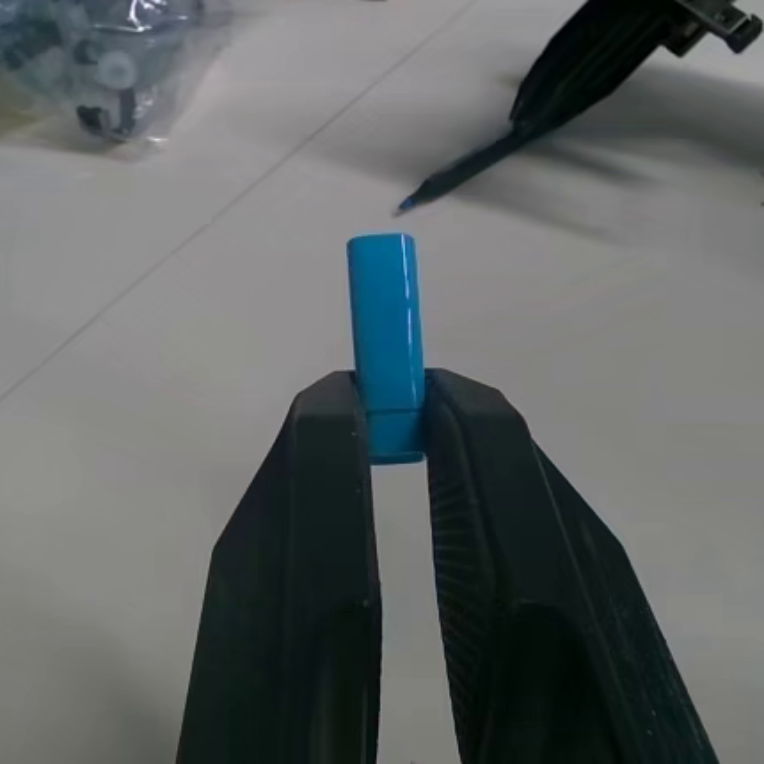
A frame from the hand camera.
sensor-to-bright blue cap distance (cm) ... 10.5
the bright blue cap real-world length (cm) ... 3.4
